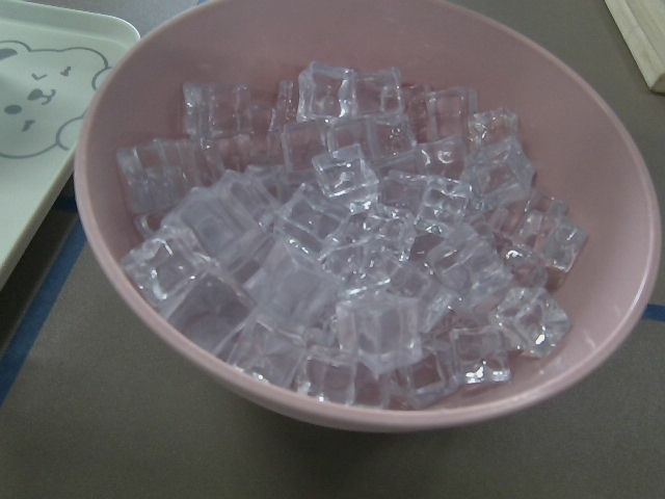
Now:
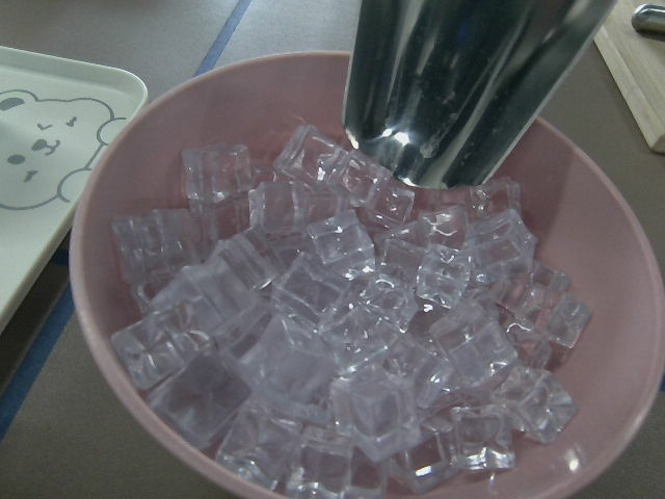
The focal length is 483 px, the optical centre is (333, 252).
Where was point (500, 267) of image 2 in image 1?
[498, 195]
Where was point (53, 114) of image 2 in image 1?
[47, 64]
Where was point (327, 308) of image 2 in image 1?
[329, 236]
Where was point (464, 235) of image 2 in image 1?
[463, 165]
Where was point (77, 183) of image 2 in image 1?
[75, 131]
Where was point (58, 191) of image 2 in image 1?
[57, 140]
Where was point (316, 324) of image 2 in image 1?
[318, 253]
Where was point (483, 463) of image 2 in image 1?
[480, 378]
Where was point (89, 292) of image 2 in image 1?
[95, 214]
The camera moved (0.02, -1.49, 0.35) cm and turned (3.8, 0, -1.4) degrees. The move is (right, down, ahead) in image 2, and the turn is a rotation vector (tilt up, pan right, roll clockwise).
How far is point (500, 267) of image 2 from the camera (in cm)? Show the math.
In image 1: (498, 195)
Lens distortion: small
With the camera's turn undone = (498, 195) rotated by (-3.8, 0, 1.4) degrees = (498, 231)
Disparity in y = 231 - 267 = -36 px
Pixels from centre = 231 - 252 = -21 px
Depth = (focal length · move down - pixels from centre · move ahead) / disparity = (483 · (-1.49) - (-21) · 0.35) / (-36) = (-719.67 - (-7.35)) / (-36) = -712.32 / (-36) = 19.8 cm
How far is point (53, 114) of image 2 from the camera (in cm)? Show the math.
In image 1: (47, 64)
Lens distortion: small
With the camera's turn undone = (47, 64) rotated by (-3.8, 0, 1.4) degrees = (58, 93)
Disparity in y = 93 - 114 = -21 px
Pixels from centre = 93 - 252 = -159 px
Depth = (focal length · move down - pixels from centre · move ahead) / disparity = (483 · (-1.49) - (-159) · 0.35) / (-21) = (-719.67 - (-55.65)) / (-21) = -664.02 / (-21) = 31.6 cm
